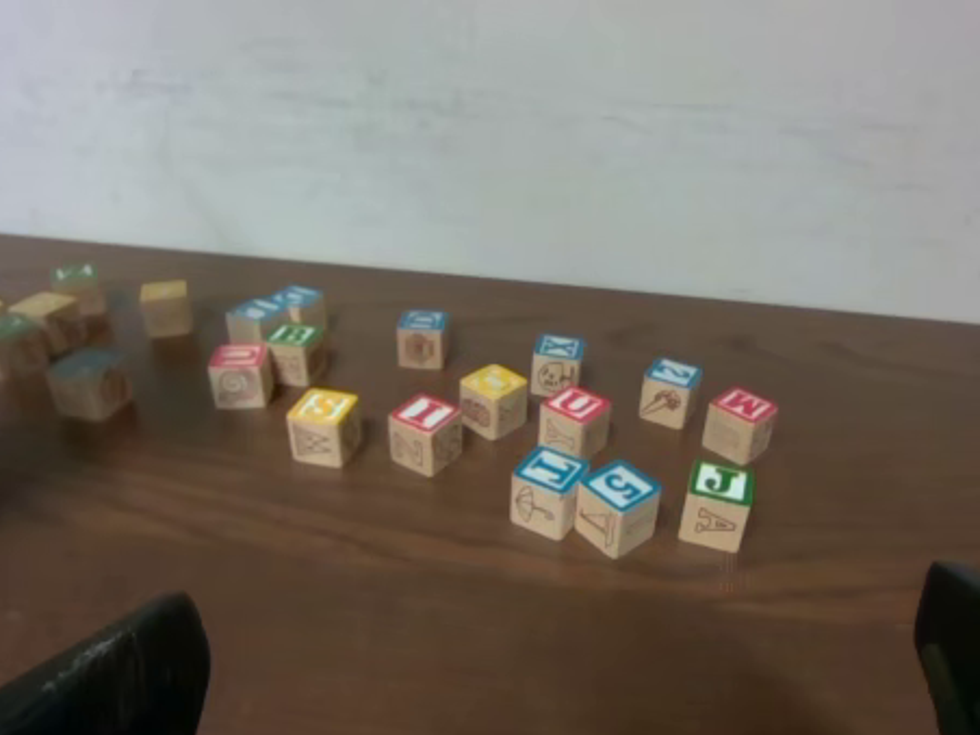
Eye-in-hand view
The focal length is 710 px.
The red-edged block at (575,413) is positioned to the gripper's right.
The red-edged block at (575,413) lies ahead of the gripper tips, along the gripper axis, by 28.0 cm.
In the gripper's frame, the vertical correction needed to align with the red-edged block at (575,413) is 10.5 cm down.
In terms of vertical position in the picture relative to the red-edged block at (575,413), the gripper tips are further down.
